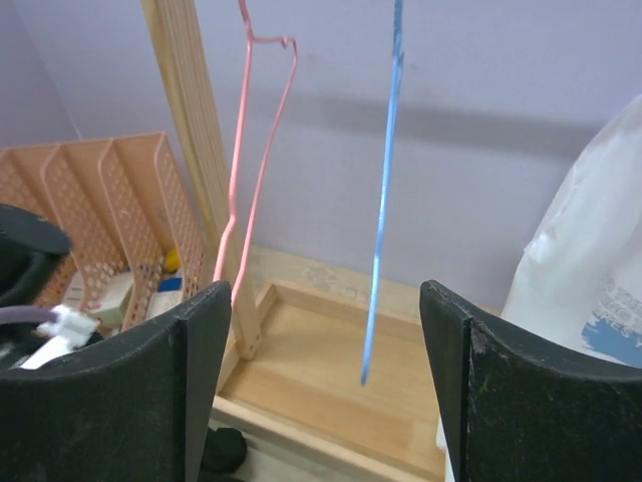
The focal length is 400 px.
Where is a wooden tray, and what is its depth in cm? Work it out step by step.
Pixel: (299, 394)
Edges: (322, 456), (366, 308)
Apparent span = sqrt((366 - 322)**2 + (456 - 308)**2) = 154 px
Physical span ~ 23.1 cm
Depth = focal length * physical span / apparent span = 400 * 23.1 / 154 = 60.0 cm
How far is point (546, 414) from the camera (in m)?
0.064
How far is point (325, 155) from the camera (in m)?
0.619
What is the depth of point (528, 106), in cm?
46.2
